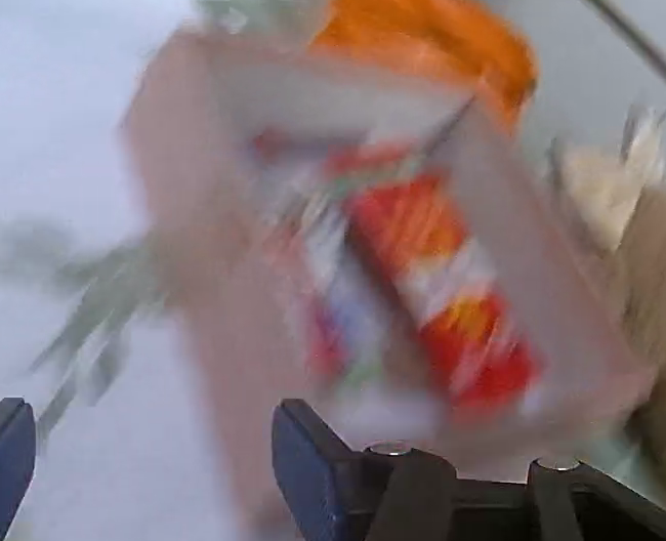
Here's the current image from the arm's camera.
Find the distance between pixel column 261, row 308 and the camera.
9.8 in
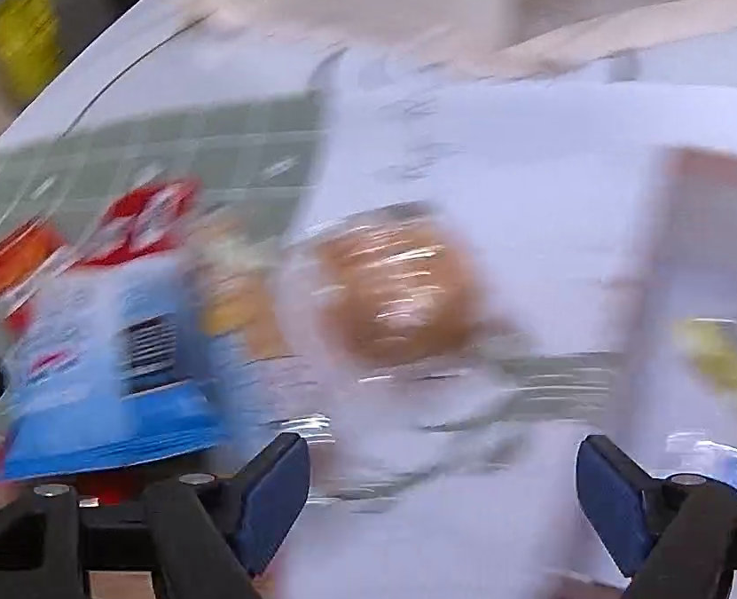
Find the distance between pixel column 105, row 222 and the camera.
15.7 in
